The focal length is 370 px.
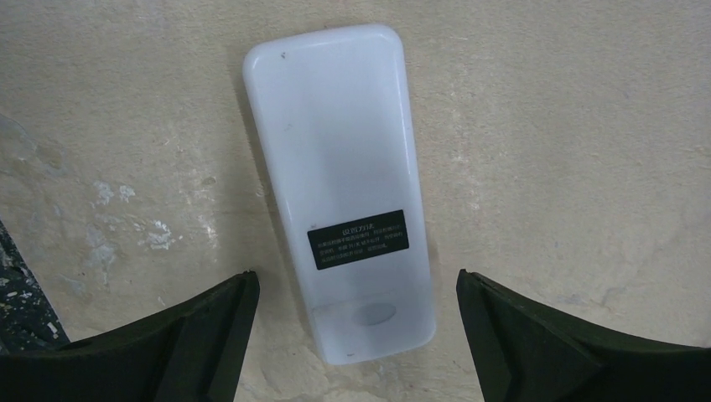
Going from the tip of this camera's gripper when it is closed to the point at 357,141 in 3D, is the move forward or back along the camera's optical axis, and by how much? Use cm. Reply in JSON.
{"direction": "back", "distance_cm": 2.2}

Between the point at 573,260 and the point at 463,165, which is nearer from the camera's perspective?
the point at 463,165

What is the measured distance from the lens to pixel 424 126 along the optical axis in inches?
5.77

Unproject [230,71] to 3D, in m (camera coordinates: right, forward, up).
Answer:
(-0.047, 0.130, 0.048)

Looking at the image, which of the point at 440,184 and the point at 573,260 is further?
the point at 573,260

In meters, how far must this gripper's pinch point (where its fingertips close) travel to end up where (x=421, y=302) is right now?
0.03

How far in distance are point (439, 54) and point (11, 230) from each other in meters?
0.18

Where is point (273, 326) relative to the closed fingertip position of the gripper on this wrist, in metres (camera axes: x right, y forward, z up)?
(-0.039, 0.020, -0.030)

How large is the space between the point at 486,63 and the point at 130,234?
15.7cm

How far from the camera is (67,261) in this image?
0.14 meters

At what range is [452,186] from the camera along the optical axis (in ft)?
0.51

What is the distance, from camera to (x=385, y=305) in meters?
0.15

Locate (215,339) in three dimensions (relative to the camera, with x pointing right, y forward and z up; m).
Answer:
(-0.042, 0.103, -0.038)

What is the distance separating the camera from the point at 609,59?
148mm

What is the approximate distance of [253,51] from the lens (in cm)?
11.3

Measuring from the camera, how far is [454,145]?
0.495ft

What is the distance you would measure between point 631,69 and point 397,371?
175mm

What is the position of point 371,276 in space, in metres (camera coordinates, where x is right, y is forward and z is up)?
(0.004, 0.145, -0.028)

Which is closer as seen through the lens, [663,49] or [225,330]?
[225,330]

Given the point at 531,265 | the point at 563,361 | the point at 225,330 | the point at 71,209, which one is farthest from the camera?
the point at 531,265

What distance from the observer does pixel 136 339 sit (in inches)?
2.80

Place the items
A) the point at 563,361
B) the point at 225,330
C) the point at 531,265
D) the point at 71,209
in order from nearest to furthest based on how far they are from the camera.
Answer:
the point at 563,361, the point at 225,330, the point at 71,209, the point at 531,265

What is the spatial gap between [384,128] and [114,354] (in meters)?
0.10

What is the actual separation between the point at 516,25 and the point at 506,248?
96 mm

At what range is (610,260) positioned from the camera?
0.601 ft

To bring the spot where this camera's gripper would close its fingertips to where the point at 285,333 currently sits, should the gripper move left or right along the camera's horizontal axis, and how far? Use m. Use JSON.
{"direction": "left", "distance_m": 0.034}
